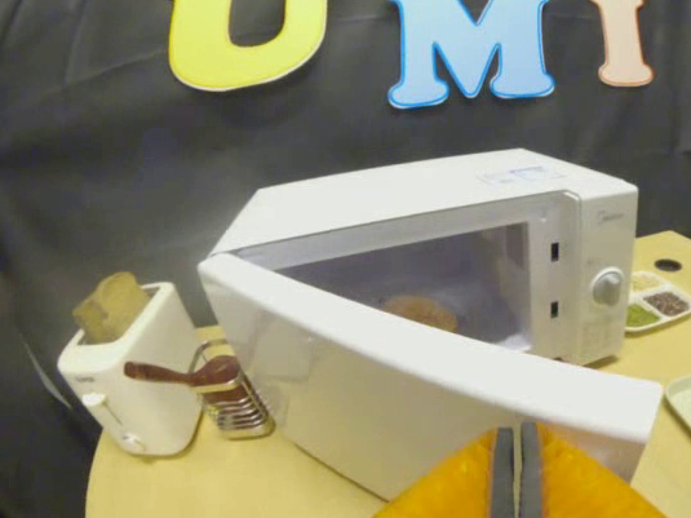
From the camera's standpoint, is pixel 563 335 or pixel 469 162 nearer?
pixel 563 335

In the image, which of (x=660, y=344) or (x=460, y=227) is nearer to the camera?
(x=460, y=227)

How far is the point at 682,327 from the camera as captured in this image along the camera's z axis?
0.454m

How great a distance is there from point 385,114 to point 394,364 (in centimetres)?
65.6

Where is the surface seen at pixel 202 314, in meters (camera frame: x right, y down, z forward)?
(-0.307, 0.125, 0.817)

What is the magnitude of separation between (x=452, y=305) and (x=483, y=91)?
491 millimetres

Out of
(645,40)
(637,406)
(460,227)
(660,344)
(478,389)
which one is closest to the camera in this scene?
(637,406)

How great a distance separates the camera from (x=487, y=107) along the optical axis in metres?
0.733

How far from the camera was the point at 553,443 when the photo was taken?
110mm

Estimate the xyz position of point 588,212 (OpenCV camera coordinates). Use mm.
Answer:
(235, -53, 350)

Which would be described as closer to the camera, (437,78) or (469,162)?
(469,162)

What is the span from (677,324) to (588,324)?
213mm

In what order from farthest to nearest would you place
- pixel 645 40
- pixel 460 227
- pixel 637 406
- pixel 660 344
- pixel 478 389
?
pixel 645 40
pixel 660 344
pixel 460 227
pixel 478 389
pixel 637 406

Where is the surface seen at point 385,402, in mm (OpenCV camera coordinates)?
(16, 82, 200)

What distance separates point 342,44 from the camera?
670mm

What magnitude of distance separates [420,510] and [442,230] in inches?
12.42

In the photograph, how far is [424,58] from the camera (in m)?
0.693

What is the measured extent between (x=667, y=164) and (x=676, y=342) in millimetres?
605

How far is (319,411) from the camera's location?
285 millimetres

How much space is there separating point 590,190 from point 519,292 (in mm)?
171

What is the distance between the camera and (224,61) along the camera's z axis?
64.5 cm

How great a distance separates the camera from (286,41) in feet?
2.136

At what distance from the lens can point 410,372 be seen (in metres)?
0.171
